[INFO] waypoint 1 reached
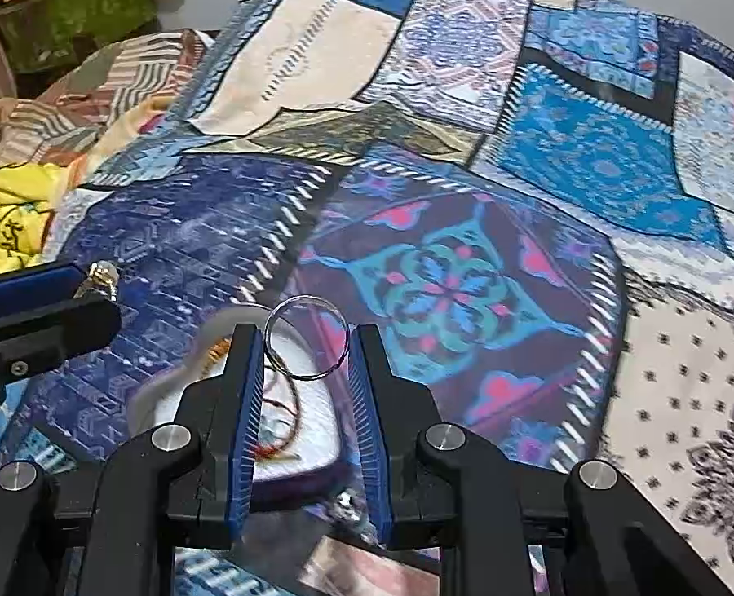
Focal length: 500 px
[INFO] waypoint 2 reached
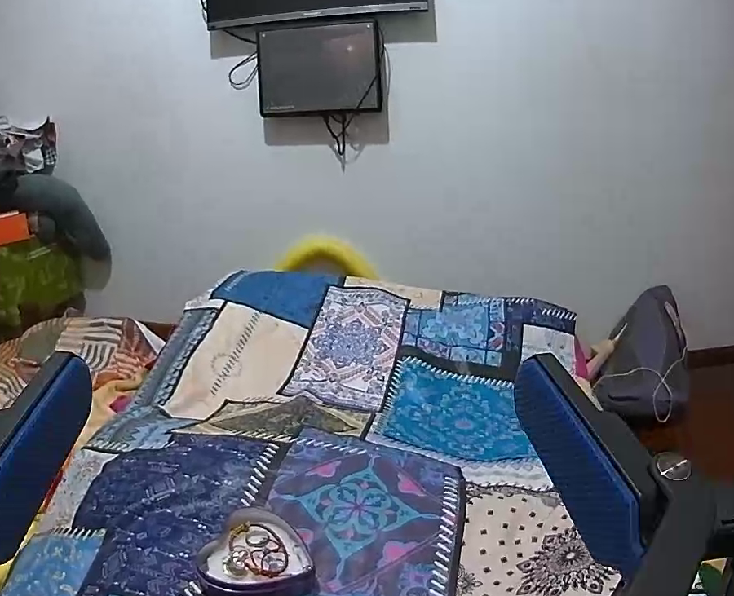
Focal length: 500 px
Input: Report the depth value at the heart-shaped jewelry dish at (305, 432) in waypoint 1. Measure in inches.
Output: 9.0 inches
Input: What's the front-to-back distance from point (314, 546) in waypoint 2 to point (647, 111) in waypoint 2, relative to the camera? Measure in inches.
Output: 39.2 inches
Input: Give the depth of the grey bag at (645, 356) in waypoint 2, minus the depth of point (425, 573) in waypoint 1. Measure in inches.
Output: 49.3 inches
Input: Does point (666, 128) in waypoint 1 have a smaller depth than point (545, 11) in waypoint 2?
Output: Yes
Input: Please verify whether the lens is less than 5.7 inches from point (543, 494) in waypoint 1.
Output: Yes
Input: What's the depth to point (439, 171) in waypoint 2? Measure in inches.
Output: 62.7 inches
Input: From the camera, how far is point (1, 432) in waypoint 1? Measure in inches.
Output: 10.0 inches
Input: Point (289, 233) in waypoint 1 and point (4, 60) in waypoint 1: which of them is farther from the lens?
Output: Point (4, 60) in waypoint 1
